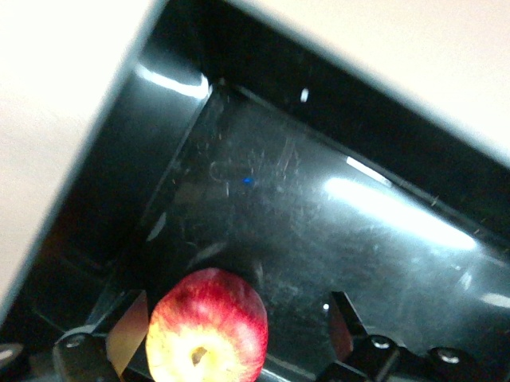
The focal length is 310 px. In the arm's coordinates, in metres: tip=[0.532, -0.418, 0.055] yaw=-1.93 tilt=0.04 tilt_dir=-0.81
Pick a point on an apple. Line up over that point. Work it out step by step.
Apple: at (208, 326)
Spot straight below the gripper: (238, 305)
Gap right in the image ≈ -0.016 m
Gap up in the image ≈ -0.006 m
Image right, in the arm's axes = (cos(yaw), sin(yaw)) = (cos(-1.93), sin(-1.93)) = (-0.352, -0.936)
Image up, in the arm's axes = (-sin(yaw), cos(yaw)) = (0.936, -0.352)
Move = gap right × image right + gap up × image up = -0.016 × (-0.352, -0.936) + (-0.006) × (0.936, -0.352) = (0.000, 0.017) m
Goal = tip + move = (0.532, -0.418) + (0.000, 0.017) = (0.532, -0.401) m
Distance to move = √(0.000² + 0.017²) = 0.017 m
Lined up before moving (within 0.02 m)? 0.017 < 0.02, so yes
